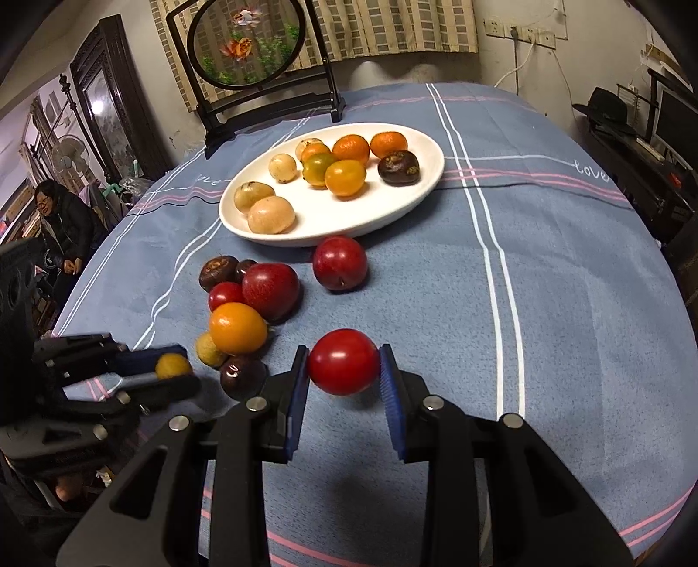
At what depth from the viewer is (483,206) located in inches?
8.56

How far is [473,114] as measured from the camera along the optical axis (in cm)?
35.5

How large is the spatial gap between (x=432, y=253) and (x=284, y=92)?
4.122ft

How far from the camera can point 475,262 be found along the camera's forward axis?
0.598 feet

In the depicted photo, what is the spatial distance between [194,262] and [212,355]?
5.59 inches

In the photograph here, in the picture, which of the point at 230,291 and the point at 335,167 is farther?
the point at 335,167

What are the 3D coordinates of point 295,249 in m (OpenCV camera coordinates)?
(-0.045, -0.033, 0.239)

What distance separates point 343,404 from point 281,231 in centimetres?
16.8

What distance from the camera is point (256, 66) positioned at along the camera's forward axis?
44.3 centimetres

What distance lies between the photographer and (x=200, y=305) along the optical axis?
22.4cm

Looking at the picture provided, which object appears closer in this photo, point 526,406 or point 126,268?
point 526,406

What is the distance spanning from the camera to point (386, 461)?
0.117m

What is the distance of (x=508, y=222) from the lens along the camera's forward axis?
0.655 feet

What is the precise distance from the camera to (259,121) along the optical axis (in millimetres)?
553

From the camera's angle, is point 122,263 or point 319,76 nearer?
point 122,263

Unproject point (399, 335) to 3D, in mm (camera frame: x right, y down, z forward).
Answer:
(34, 31, 165)

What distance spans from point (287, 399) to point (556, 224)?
0.250 m
